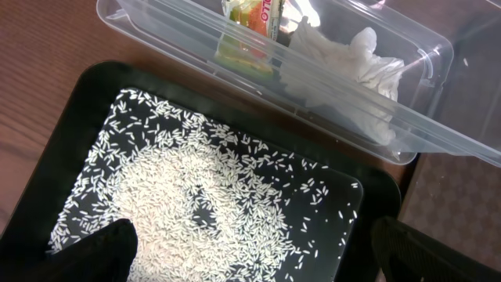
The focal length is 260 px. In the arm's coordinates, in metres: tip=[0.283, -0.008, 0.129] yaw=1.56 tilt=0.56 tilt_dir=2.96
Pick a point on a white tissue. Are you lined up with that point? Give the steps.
White tissue: at (350, 59)
Where the gripper would land: (234, 193)
Offset right in the image ≈ 0.094 m
Offset up in the image ≈ 0.114 m
Image right, in the arm's axes = (cos(yaw), sin(yaw)) = (cos(1.56), sin(1.56)) = (0.011, 1.000)
Image up, in the arm's axes = (-sin(yaw), cos(yaw)) = (-1.000, 0.011)
Move = offset right · image right + offset up · image up = 0.094 · (0.011, 1.000) + 0.114 · (-1.000, 0.011) = (-0.113, 0.095) m
New position = tip + move = (0.283, -0.008) + (-0.113, 0.095) = (0.170, 0.087) m
Distance to move = √((-0.113)² + 0.095²) = 0.148 m
Lined up (within 0.02 m)? 0.148 ≥ 0.02, so no
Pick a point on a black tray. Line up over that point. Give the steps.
Black tray: at (110, 77)
Where the gripper would land: (234, 193)
Offset right in the image ≈ -0.105 m
Offset up in the image ≈ 0.097 m
Image right, in the arm's axes = (cos(yaw), sin(yaw)) = (cos(1.56), sin(1.56)) = (0.011, 1.000)
Image up, in the arm's axes = (-sin(yaw), cos(yaw)) = (-1.000, 0.011)
Move = offset right · image right + offset up · image up = -0.105 · (0.011, 1.000) + 0.097 · (-1.000, 0.011) = (-0.098, -0.104) m
New position = tip + move = (0.283, -0.008) + (-0.098, -0.104) = (0.185, -0.112) m
Distance to move = √((-0.098)² + (-0.104)²) = 0.143 m
Lined up before moving (within 0.02 m)? 0.143 ≥ 0.02, so no
